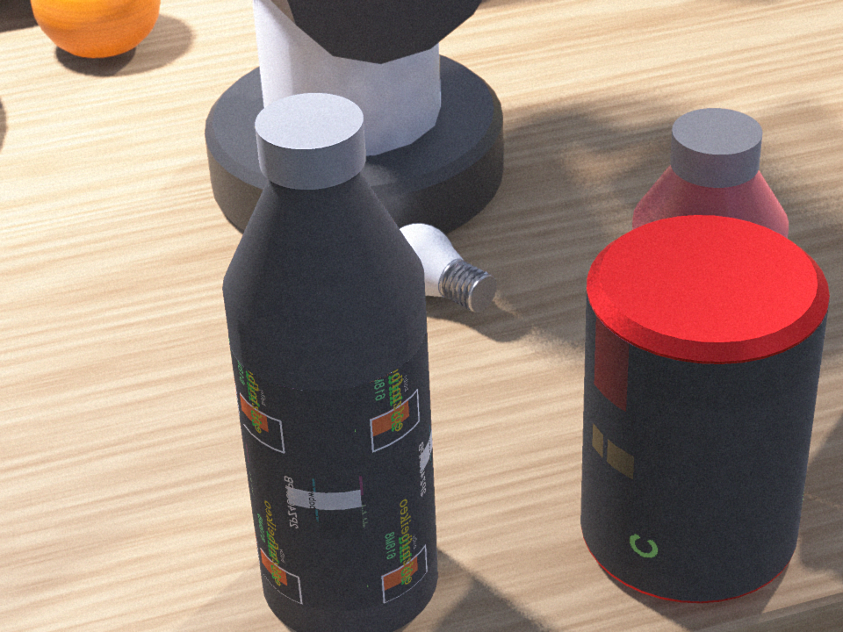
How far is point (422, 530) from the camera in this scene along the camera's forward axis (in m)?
0.551

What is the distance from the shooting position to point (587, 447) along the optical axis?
56.0 cm

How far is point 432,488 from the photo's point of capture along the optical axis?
1.813 feet

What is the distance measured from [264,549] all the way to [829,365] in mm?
241

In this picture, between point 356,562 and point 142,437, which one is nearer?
point 356,562

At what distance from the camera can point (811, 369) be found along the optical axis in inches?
20.58

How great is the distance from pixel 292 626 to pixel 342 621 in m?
0.020

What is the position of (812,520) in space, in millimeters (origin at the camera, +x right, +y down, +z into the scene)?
(136, 71, 597)

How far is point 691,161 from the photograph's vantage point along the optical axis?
0.571 meters

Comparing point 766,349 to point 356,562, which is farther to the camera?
point 356,562

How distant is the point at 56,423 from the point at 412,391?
0.196 m

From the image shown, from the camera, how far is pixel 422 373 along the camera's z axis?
0.518 metres

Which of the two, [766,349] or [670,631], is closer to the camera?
[766,349]

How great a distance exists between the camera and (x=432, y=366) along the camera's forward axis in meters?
0.672

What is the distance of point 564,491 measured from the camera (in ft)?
2.012

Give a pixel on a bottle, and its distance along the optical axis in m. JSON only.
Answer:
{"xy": [332, 381], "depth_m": 0.494}

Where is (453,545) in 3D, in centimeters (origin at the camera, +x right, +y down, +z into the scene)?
(1.1, 7.9, 59.4)

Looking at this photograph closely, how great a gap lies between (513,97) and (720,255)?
1.028ft
